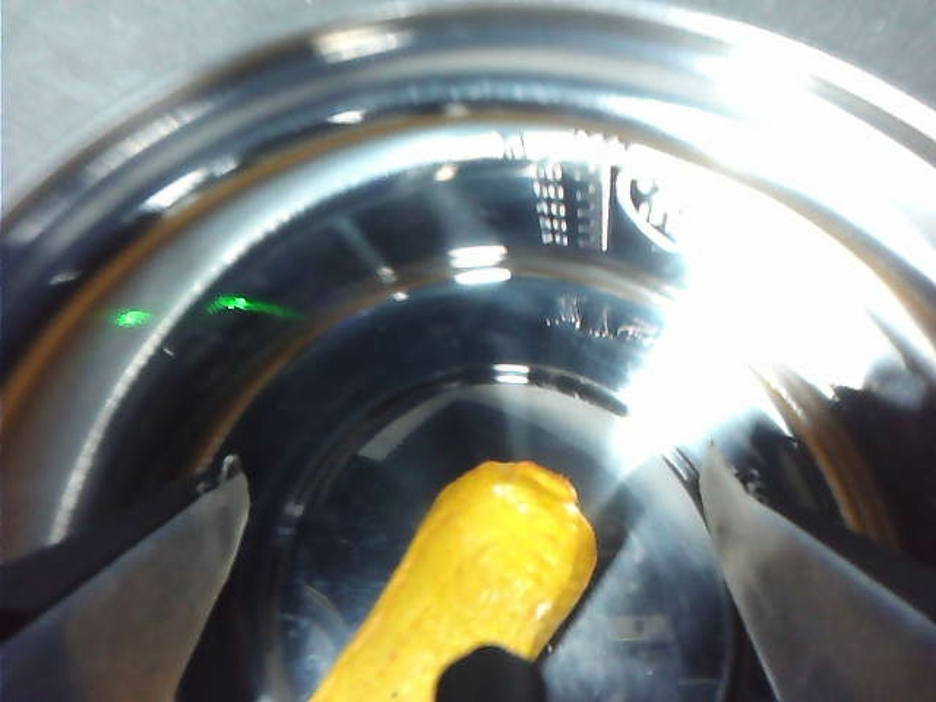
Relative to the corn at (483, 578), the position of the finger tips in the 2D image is higher.
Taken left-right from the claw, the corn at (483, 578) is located 0.1 cm to the right.
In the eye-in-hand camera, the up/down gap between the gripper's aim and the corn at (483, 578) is 2.2 cm down.
